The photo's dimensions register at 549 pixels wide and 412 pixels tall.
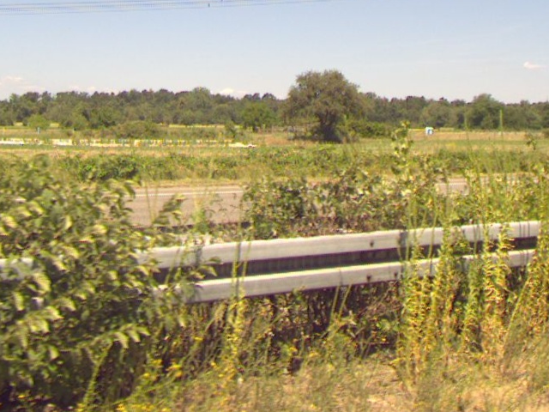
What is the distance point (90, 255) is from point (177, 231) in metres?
0.47

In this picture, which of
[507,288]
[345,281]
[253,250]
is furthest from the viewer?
[507,288]

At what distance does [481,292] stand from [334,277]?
0.97 metres

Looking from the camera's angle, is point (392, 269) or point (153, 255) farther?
point (392, 269)

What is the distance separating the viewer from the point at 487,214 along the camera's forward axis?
18.0 ft

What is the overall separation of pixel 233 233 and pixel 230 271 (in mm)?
606

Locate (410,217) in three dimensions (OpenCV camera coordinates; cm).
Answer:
(82, 6, 539)

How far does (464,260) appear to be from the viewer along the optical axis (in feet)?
18.5

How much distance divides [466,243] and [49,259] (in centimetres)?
290

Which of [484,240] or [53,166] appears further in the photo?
[53,166]

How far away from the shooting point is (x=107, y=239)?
400 cm

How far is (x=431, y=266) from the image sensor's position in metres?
5.53

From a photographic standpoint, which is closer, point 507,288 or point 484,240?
point 484,240

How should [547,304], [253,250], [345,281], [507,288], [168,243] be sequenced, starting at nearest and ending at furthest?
1. [168,243]
2. [253,250]
3. [345,281]
4. [507,288]
5. [547,304]

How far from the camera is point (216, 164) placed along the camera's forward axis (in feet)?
92.5

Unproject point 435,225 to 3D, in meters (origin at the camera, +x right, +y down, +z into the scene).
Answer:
(0.94, 0.10, 5.25)

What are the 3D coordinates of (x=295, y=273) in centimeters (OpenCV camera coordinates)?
(10, 36, 491)

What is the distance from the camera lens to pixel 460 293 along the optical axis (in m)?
5.83

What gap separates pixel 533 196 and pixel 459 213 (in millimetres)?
797

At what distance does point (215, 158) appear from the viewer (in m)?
27.8

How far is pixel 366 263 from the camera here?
5.21 meters

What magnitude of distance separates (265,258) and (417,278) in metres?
1.18

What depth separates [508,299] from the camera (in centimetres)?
599
